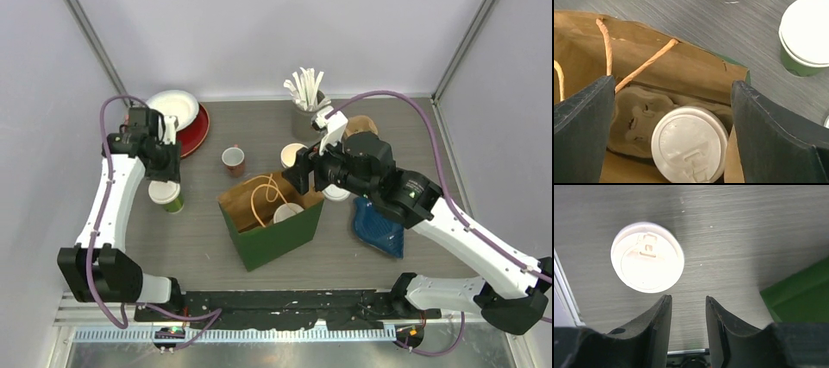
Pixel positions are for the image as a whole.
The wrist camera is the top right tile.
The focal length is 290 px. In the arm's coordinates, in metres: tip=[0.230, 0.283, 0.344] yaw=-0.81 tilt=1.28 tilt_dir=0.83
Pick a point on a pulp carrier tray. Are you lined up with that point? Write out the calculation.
Pulp carrier tray: pixel (632, 116)
Where the gripper would land if lowered vertically: (710, 132)
Error right in the image ≈ -0.137 m
Error up in the image ≈ 0.042 m
Image right, in the arm's axes = (cos(yaw), sin(yaw)) = (cos(-0.81), sin(-0.81)) = (0.689, -0.724)
Image up, in the arm's axes = (-sin(yaw), cos(yaw)) = (0.724, 0.689)
Move = error right × image right + error up × image up = -0.137 × (0.689, -0.724) + 0.042 × (0.724, 0.689) = (-0.064, 0.128) m
Goal = tip + move = (0.230, 0.283) + (-0.064, 0.128) = (0.166, 0.411) m
Distance to move = √((-0.064)² + 0.128²) = 0.143 m
Lined up (within 0.02 m)? 0.143 ≥ 0.02, so no
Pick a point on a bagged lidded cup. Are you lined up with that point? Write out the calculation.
Bagged lidded cup: pixel (688, 146)
Where the gripper would land if lowered vertically: (710, 132)
Error right in the image ≈ -0.026 m
Error up in the image ≈ -0.014 m
Image right, in the arm's axes = (cos(yaw), sin(yaw)) = (cos(-0.81), sin(-0.81)) = (0.689, -0.724)
Image up, in the arm's axes = (-sin(yaw), cos(yaw)) = (0.724, 0.689)
Move = error right × image right + error up × image up = -0.026 × (0.689, -0.724) + (-0.014) × (0.724, 0.689) = (-0.028, 0.009) m
Goal = tip + move = (0.230, 0.283) + (-0.028, 0.009) = (0.202, 0.292) m
Distance to move = √((-0.028)² + 0.009²) = 0.029 m
Lined up (within 0.02 m)? 0.029 ≥ 0.02, so no
